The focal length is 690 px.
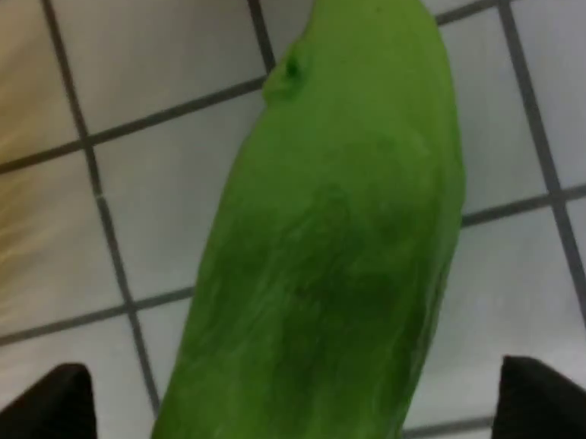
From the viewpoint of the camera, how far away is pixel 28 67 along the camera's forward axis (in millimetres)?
169

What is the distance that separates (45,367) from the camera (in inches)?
6.71

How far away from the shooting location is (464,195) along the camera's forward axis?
5.53 inches

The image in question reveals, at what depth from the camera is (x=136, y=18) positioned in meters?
0.16

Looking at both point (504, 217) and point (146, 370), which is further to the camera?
point (146, 370)

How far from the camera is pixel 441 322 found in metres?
0.15

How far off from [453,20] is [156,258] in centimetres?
8.4

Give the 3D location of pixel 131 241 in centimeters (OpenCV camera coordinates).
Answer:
(-3.9, 0.5, 16.4)

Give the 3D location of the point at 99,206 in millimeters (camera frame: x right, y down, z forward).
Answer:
(-47, -3, 166)

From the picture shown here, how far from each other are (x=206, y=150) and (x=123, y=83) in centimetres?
2.6

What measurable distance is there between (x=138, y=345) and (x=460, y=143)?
87mm

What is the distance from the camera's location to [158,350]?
163 mm

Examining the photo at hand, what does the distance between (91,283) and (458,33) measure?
102mm

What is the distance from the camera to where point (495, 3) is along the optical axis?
0.14 meters

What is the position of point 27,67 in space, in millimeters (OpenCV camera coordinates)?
(-65, -37, 169)

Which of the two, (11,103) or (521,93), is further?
(11,103)

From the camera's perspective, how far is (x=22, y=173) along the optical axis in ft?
0.56

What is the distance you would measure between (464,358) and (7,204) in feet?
0.38

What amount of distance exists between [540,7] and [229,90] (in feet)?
0.22

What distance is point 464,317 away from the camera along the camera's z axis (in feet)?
0.47

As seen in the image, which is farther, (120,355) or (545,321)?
(120,355)
